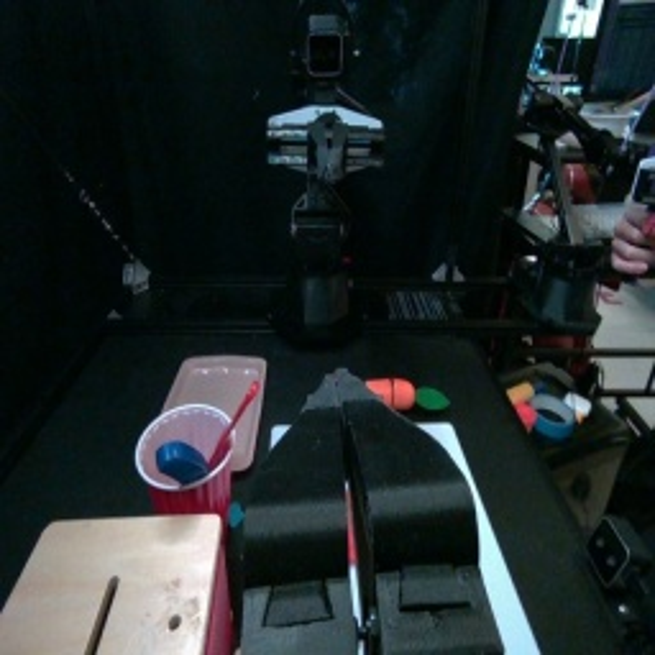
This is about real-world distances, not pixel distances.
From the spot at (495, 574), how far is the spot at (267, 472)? 4.6 centimetres
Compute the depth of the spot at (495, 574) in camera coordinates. 7.1 centimetres
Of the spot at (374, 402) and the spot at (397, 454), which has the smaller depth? The spot at (397, 454)
